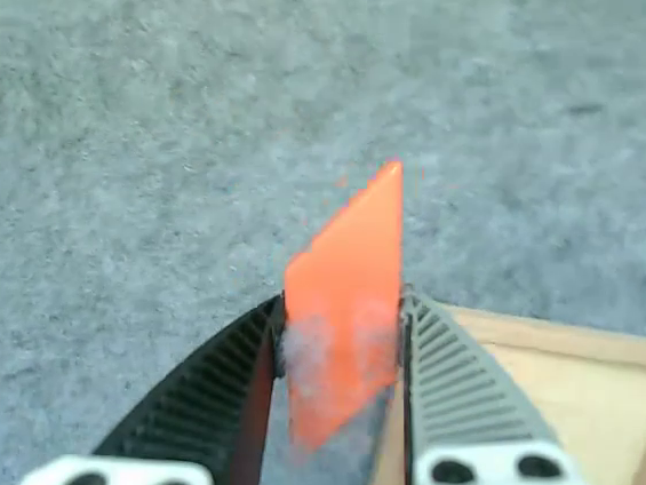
Point (456, 141) nearer to the lens than point (199, 455)? True or false?
false
Check whether the distance from the camera to point (464, 427) exceeds 40 mm. True or false?
true
Need depth of point (232, 60) from the camera. Tell me briefly.
Estimated at 181 mm.
What is the distance between point (199, 455) and point (464, 427), measured point to point? Tell me briefly.
About 43 mm, straight-line.
